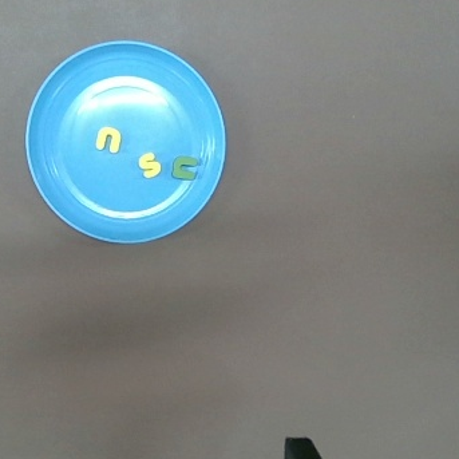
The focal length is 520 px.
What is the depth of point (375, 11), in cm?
53.0
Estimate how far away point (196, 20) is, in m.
0.515
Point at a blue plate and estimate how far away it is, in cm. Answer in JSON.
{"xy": [125, 134], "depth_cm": 53.2}
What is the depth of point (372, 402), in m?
0.644
